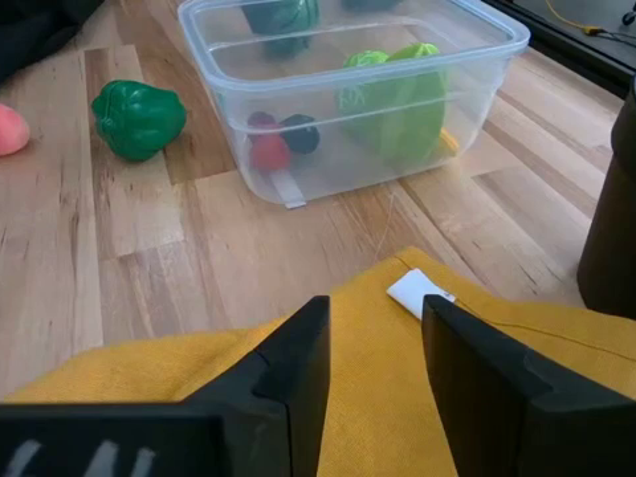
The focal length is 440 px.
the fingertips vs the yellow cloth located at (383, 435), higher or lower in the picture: higher
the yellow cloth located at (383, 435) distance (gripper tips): 2.9 in
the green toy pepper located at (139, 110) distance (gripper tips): 8.5 in
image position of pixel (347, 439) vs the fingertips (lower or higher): lower
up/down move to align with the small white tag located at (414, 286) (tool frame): 1.2 in down
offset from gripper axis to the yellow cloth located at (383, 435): 0.2 in right and 2.7 in down
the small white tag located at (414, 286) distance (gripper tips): 3.5 in
